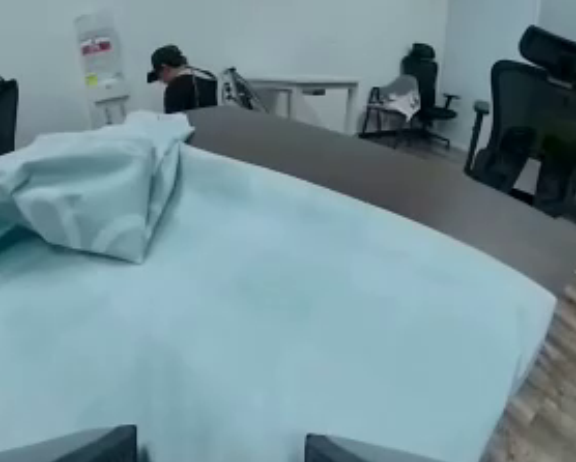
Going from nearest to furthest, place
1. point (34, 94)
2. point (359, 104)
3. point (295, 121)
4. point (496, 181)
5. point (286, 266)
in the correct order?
point (286, 266), point (295, 121), point (496, 181), point (34, 94), point (359, 104)

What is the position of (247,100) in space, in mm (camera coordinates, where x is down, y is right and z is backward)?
(-726, -205, -1703)

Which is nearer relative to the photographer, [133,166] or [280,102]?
[133,166]

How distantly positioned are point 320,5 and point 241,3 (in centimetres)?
82.7

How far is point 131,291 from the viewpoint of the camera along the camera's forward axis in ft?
0.512

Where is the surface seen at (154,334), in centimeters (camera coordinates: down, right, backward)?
(4.8, -6.2, -13.1)

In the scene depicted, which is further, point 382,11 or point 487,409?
point 382,11

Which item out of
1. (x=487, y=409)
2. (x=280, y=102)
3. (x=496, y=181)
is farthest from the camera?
(x=280, y=102)

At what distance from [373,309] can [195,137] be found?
0.440 m

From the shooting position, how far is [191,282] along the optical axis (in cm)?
16.4

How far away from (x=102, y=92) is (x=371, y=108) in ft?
9.142

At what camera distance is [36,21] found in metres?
1.487

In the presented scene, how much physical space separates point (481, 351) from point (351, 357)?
0.065 meters

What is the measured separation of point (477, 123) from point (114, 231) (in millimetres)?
1854

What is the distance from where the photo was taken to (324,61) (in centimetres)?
301.2

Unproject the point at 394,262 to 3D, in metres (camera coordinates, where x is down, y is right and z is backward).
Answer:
(0.017, 0.063, -0.186)

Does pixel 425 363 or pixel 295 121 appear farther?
pixel 295 121

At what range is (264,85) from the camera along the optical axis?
7.281 ft

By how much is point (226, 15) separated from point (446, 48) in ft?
9.179

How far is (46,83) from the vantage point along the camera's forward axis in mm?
1677

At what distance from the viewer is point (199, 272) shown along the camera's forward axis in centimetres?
17.1

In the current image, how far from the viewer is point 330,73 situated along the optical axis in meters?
3.113

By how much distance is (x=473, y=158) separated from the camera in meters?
1.622
